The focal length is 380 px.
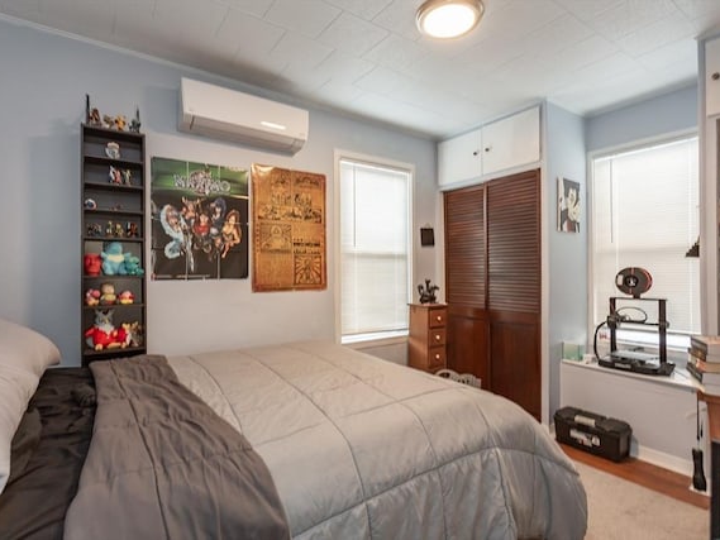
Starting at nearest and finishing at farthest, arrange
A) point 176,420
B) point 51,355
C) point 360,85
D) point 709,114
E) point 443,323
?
point 176,420 → point 51,355 → point 709,114 → point 360,85 → point 443,323

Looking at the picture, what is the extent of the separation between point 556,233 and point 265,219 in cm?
230

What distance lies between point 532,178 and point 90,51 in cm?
321

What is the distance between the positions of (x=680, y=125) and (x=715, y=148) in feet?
2.61

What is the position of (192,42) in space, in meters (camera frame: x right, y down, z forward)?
(-1.01, -1.37, 2.30)

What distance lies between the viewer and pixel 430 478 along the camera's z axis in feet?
4.38

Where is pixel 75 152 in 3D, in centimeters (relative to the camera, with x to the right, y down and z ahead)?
(-168, -69, 223)

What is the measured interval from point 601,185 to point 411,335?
6.82 feet

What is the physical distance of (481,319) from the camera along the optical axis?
359 cm

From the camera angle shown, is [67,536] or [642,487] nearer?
[67,536]

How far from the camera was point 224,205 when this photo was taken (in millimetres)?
2733

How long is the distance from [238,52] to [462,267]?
2623 millimetres

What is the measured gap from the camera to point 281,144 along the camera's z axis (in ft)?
9.44

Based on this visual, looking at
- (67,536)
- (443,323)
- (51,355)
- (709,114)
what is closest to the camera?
(67,536)

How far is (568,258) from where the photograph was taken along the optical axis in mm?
3209

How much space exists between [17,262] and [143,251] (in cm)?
62

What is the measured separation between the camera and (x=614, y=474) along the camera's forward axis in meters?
2.47

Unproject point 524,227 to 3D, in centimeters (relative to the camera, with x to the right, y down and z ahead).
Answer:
(137, -36, 323)

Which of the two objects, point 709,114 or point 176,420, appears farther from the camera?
point 709,114

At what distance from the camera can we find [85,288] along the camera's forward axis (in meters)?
2.18

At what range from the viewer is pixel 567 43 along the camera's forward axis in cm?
233

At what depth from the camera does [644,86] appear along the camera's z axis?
284 cm

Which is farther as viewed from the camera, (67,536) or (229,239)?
(229,239)
